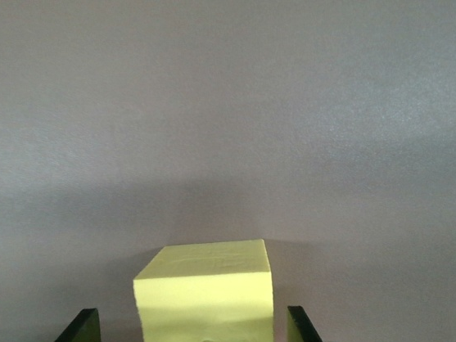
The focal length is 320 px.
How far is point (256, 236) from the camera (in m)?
0.195
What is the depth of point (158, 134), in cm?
19.4
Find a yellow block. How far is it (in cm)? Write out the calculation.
Location: (204, 294)
Edges: (143, 324), (272, 315)
Apparent size = √((272 − 143)² + (324 − 315)²) = 129 px
True size ≈ 5.7 cm
Depth = focal length × true size ÷ apparent size = 320 × 5.7 ÷ 129 = 14.1 cm
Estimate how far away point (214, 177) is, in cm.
19.3
